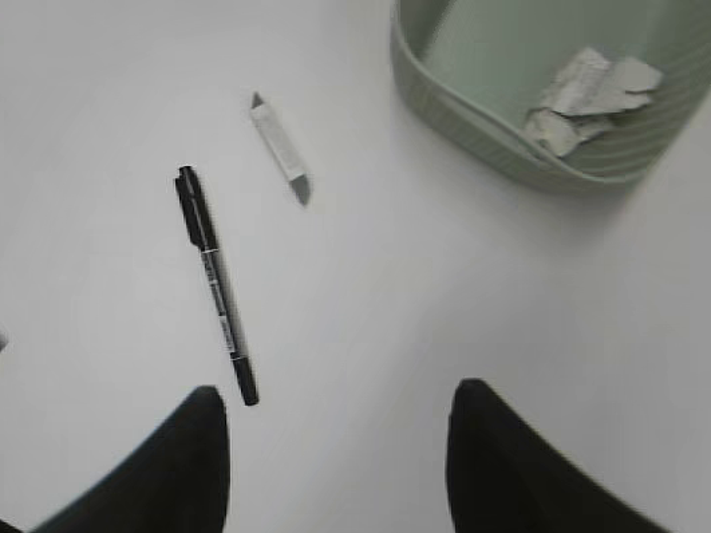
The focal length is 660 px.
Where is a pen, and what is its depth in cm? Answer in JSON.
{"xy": [202, 235], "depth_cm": 36.2}
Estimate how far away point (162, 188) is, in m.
0.367
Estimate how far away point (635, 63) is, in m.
0.352
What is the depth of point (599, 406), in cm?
38.4
